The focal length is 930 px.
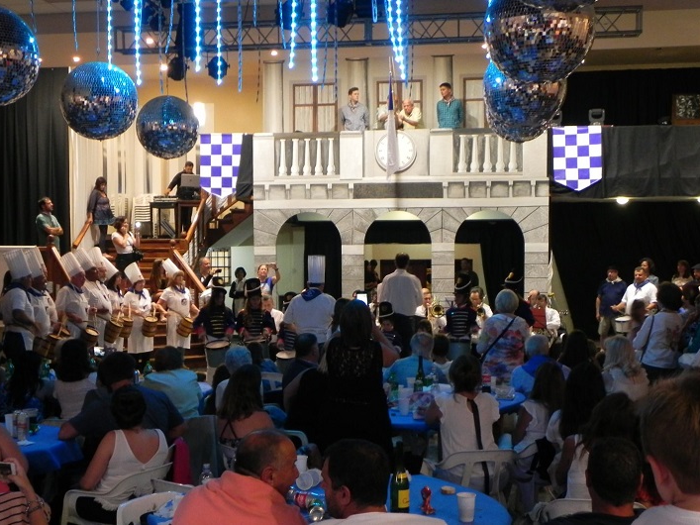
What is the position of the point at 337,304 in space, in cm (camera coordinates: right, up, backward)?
(-11, -36, -788)

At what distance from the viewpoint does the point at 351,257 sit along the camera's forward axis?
15.8 metres

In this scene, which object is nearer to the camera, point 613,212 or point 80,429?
point 80,429

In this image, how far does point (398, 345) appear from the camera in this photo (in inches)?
341

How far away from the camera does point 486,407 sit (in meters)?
5.06

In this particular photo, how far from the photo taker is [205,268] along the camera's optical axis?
15.0 metres

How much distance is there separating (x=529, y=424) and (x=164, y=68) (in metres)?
14.7

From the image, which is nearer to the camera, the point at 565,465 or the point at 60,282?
the point at 565,465

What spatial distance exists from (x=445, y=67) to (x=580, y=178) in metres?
3.95

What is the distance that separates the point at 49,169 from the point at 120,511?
14527mm

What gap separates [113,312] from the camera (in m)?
11.4

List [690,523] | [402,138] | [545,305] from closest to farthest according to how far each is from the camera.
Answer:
[690,523] → [545,305] → [402,138]

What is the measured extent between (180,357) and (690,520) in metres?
4.75

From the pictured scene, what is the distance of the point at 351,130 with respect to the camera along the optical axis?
16.1 metres

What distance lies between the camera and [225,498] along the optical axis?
287cm

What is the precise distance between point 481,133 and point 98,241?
6.73m

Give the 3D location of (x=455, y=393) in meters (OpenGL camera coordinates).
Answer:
(0.58, -0.71, -5.05)

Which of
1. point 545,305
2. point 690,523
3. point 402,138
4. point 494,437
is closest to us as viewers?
point 690,523

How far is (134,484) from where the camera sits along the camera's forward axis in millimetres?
4298

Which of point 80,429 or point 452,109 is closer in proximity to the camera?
point 80,429

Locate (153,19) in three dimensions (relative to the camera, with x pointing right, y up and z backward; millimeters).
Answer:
(-2558, 3172, -12064)

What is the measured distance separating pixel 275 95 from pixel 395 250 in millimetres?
3790

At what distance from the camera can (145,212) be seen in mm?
18676
